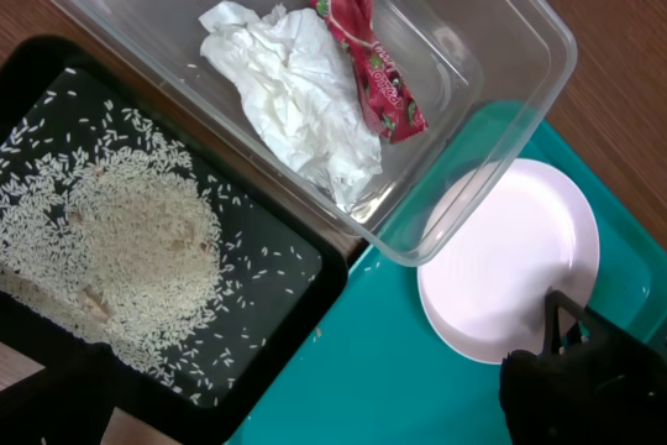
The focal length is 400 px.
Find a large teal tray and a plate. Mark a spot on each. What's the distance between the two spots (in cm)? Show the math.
Large teal tray: at (374, 387), depth ≈ 36.7 cm
Plate: at (523, 251), depth ≈ 37.8 cm
Difference in the image plane ≈ 18.8 cm
Depth difference = 37.8 - 36.7 = 1.1 cm
Distance = sqrt(difference in the image plane^2 + depth difference^2) = sqrt(18.8^2 + 1.1^2) = 18.8 cm
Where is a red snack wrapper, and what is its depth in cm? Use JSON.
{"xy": [390, 111], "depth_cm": 28.8}
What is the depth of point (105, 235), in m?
0.304
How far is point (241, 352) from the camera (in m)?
0.339
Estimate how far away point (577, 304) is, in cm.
35.3
